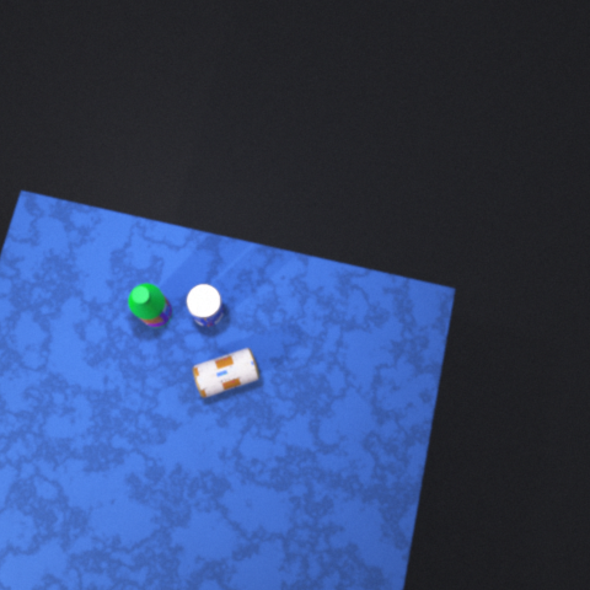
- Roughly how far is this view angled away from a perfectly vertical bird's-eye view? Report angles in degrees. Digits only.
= 12
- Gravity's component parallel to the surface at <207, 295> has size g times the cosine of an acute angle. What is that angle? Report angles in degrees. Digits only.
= 90
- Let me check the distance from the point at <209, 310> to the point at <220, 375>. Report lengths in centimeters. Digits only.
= 13
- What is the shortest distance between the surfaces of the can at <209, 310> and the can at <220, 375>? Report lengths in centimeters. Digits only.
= 7
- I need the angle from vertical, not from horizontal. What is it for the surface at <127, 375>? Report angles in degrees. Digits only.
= 90
